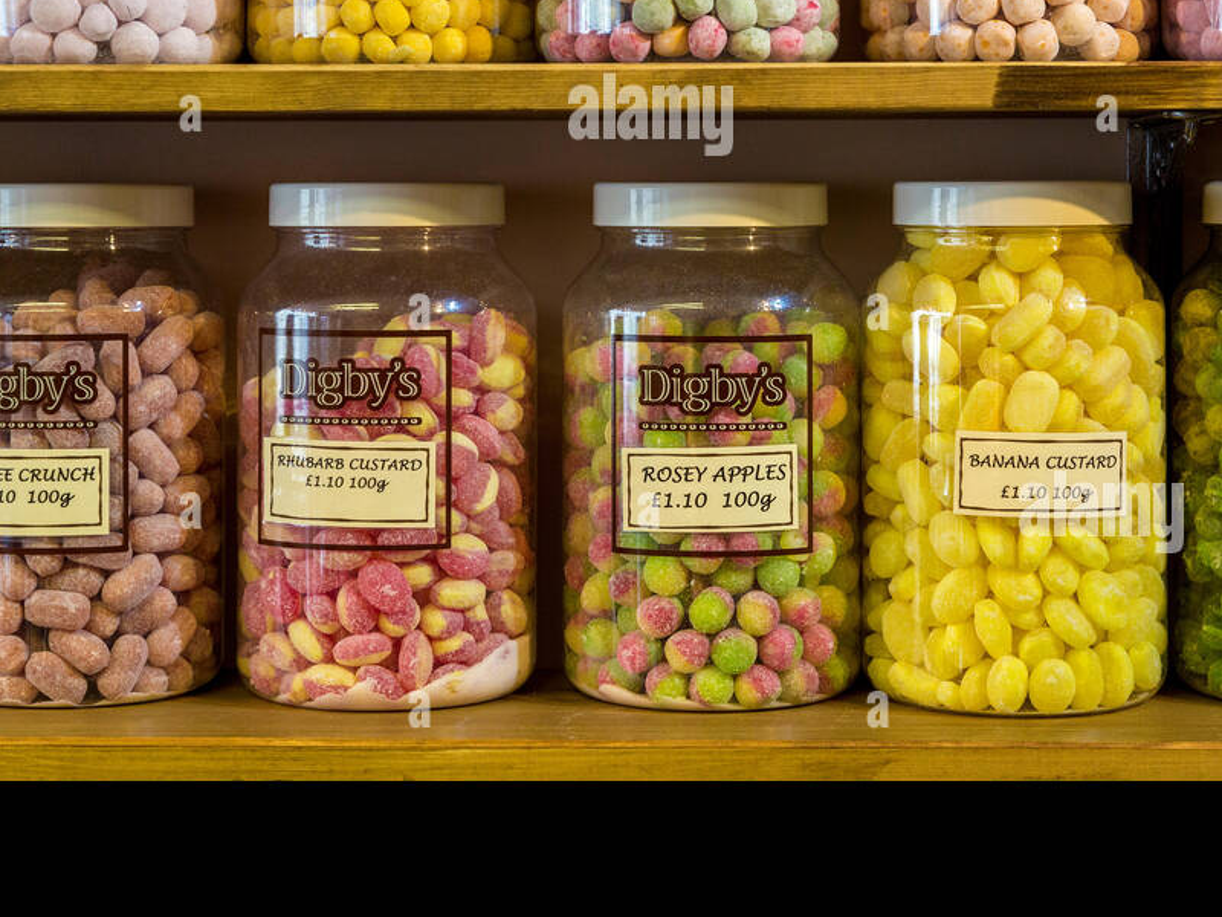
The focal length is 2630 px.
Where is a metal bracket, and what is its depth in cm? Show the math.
Position in the image: (1160, 188)
Opposite edges: (1161, 291), (1164, 112)
Size in the image = √((1164 − 1161)² + (291 − 112)²) = 179 px
True size ≈ 9.8 cm
Depth = focal length × true size / size in the image = 2630 × 9.8 / 179 = 144.0 cm
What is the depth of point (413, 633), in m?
1.306
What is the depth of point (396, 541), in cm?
129.7
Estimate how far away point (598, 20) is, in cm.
129.2
